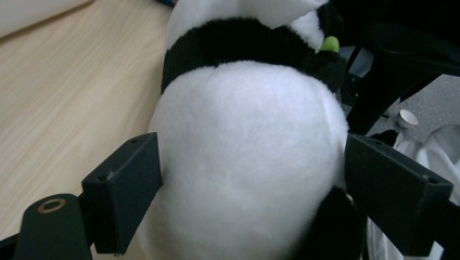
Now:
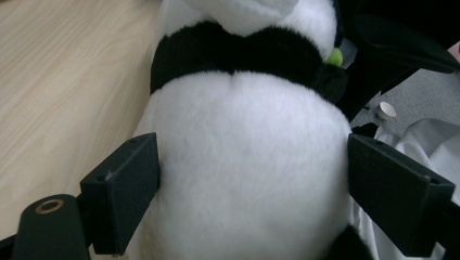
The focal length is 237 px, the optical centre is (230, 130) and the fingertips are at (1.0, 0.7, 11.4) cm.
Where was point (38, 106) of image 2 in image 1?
[76, 116]
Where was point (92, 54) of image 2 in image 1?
[122, 68]
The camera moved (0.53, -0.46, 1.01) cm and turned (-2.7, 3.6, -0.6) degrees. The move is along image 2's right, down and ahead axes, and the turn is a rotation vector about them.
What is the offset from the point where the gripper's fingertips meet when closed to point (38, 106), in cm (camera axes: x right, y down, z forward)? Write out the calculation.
In image 1: (76, 116)
Lens distortion: small, but the point shifts too little to triangulate reliably
Estimated depth ≈ 19.3 cm
Right of the camera ≈ -15.8 cm
Down from the camera ≈ -1.9 cm
From the fingertips = (right, down, depth) - fingertips = (-15.8, -1.9, 19.3) - (1.0, 0.7, 11.4) = (-16.8, -2.6, 7.9) cm
Between the fingers? no
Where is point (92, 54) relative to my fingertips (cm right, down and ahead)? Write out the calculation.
In image 1: (122, 68)
Lens distortion: small
Corrected for the turn = (122, 68) rotated by (2.7, -3.6, 0.6) degrees = (103, 52)
Disparity in x = 103 - 92 = 11 px
Pixels from centre = 103 - 230 = -127 px
Depth = (focal length · move right - pixels from centre · move ahead) / disparity = (237 · 0.53 - (-127) · 1.01) / 11 = (125.61 - (-128.27)) / 11 = 253.88 / 11 = 23.1 cm
Right of the camera ≈ -13.6 cm
Down from the camera ≈ -7.5 cm
From the fingertips = (right, down, depth) - fingertips = (-13.6, -7.5, 23.1) - (1.0, 0.7, 11.4) = (-14.6, -8.2, 11.7) cm
Between the fingers? no
